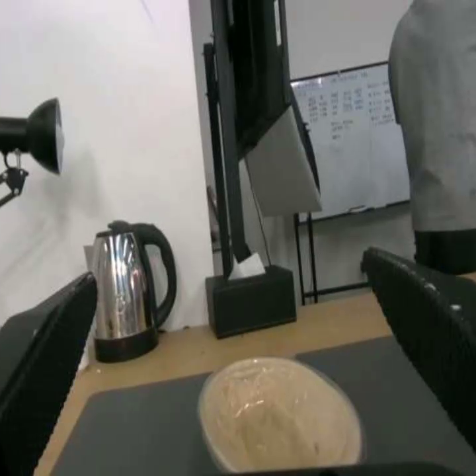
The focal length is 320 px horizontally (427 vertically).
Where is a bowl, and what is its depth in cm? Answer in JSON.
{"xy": [281, 417], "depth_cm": 37.0}
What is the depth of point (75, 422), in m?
0.503
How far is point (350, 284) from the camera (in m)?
3.099
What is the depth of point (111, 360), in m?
0.707
